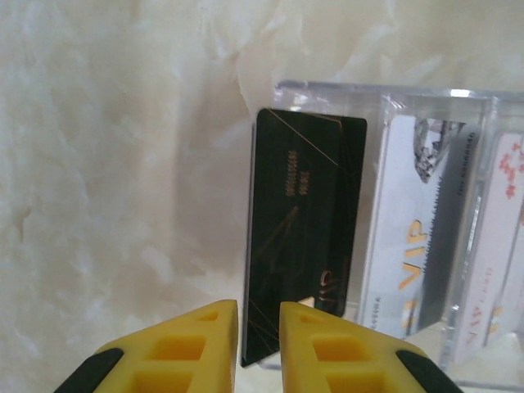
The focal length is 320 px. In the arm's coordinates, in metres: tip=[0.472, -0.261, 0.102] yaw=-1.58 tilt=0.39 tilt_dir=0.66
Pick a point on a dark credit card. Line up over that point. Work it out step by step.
Dark credit card: at (307, 221)
Spot straight below the gripper: (267, 300)
Offset right in the picture ≈ 0.012 m
Offset up in the picture ≈ 0.024 m
Picture right, in the arm's axes = (cos(yaw), sin(yaw)) = (cos(-1.58), sin(-1.58)) = (-0.009, -1.000)
Picture up, in the arm's axes = (-sin(yaw), cos(yaw)) = (1.000, -0.009)
Move = offset right × picture right + offset up × picture up = 0.012 × (-0.009, -1.000) + 0.024 × (1.000, -0.009) = (0.024, -0.012) m
New position = tip + move = (0.472, -0.261) + (0.024, -0.012) = (0.496, -0.273) m
Distance to move = √(0.024² + (-0.012)²) = 0.027 m
Lined up before the move (within 0.02 m)? 0.027 ≥ 0.02, so no
